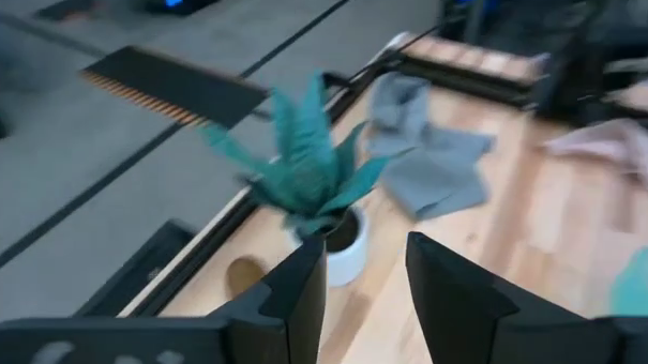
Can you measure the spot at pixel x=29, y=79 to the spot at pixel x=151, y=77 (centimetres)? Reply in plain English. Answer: My estimate is 89 centimeters.
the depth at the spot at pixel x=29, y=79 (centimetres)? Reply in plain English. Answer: Around 247 centimeters.
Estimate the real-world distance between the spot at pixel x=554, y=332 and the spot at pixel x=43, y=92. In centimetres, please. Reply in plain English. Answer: They're about 306 centimeters apart.
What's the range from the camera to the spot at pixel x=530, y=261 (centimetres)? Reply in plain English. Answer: 44 centimeters.
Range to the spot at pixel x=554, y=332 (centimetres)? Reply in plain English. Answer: Approximately 4 centimeters.
